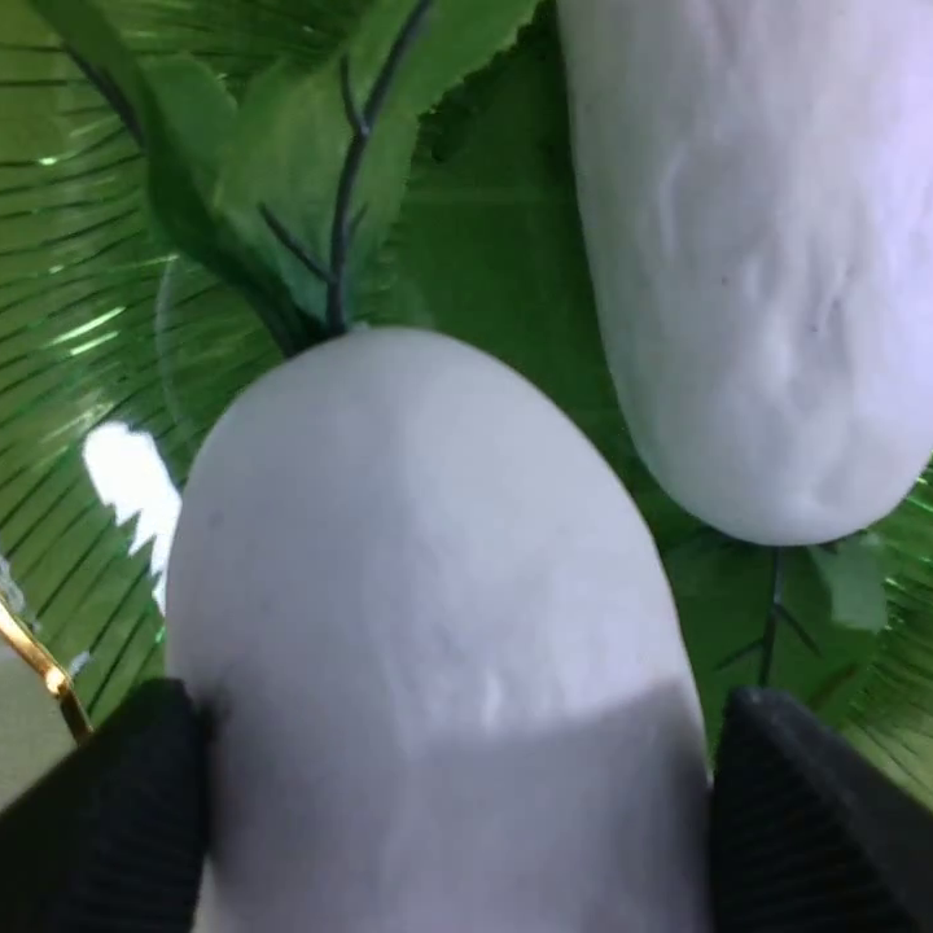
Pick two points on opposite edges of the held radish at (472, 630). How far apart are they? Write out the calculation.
Physical span ≈ 5.1 cm
Opposite edges: (169, 630), (679, 630)
Apparent span = 679 − 169 = 510 px
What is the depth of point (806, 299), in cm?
16.5
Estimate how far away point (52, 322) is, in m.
0.180
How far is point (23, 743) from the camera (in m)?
0.216
